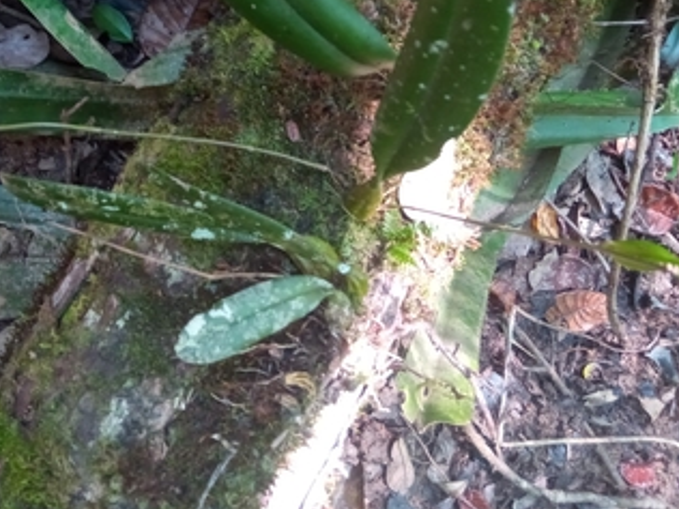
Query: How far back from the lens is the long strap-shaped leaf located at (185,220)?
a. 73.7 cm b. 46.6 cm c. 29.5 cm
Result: a
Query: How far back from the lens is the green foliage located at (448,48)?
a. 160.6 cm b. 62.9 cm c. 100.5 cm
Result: b
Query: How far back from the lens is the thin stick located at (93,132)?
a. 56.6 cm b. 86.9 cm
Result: b
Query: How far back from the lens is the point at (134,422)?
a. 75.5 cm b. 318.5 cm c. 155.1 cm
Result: a
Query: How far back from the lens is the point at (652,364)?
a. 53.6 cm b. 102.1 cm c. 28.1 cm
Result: b
